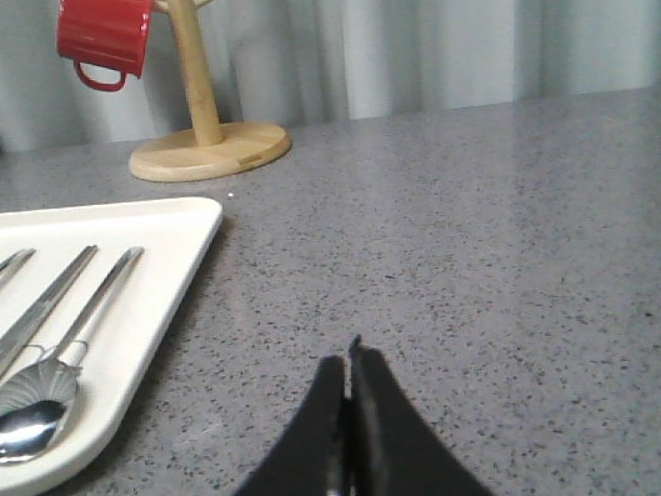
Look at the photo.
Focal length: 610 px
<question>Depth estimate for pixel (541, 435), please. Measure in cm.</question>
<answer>22.2 centimetres</answer>
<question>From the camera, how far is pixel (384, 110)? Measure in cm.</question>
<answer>64.5 centimetres</answer>
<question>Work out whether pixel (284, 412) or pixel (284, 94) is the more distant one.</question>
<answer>pixel (284, 94)</answer>
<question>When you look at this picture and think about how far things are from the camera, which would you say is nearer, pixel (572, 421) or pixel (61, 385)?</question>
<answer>pixel (572, 421)</answer>
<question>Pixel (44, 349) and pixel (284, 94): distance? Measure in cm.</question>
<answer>40.8 centimetres</answer>
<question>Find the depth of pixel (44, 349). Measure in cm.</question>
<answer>31.1 centimetres</answer>
